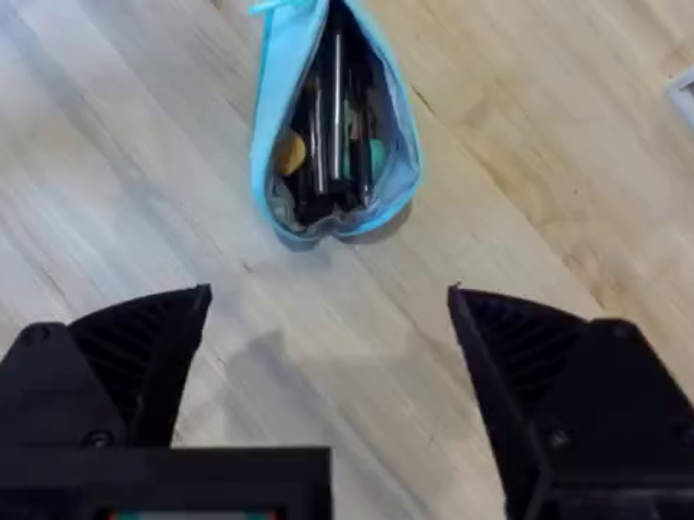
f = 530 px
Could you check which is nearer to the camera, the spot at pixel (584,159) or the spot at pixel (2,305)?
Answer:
the spot at pixel (2,305)
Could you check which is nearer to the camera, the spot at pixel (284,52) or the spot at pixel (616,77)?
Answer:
the spot at pixel (284,52)
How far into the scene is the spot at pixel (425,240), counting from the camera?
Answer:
about 0.452 metres
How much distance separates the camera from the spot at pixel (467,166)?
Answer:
about 0.463 metres
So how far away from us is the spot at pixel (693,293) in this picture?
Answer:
about 0.472 metres
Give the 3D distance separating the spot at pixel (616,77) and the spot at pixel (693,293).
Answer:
about 0.204 metres
